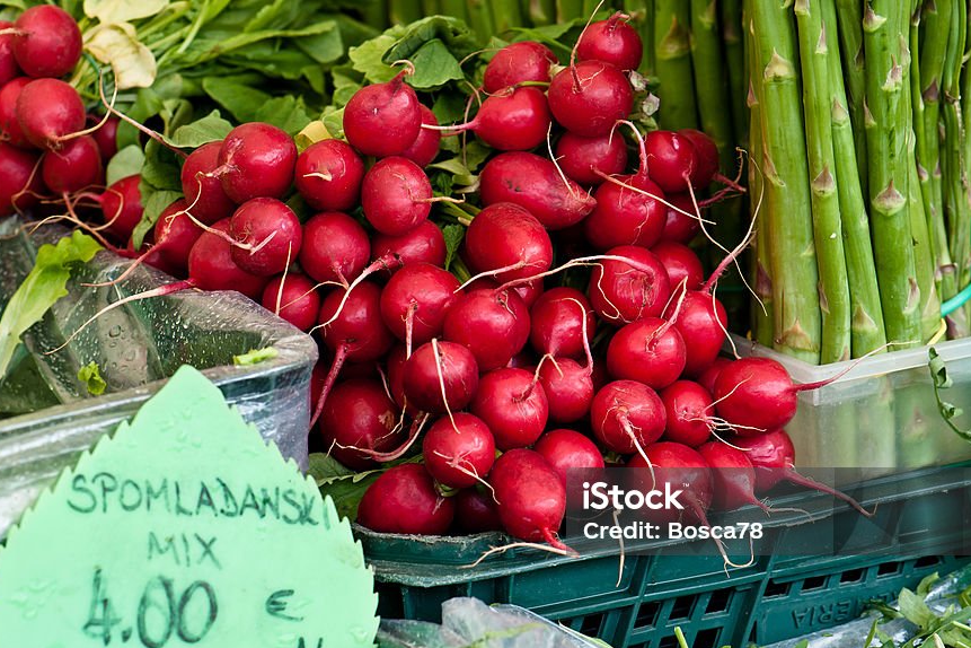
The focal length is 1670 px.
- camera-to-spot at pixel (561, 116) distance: 0.61 m
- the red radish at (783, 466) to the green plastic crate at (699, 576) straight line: 0.06 m
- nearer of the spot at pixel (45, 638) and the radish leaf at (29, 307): the spot at pixel (45, 638)
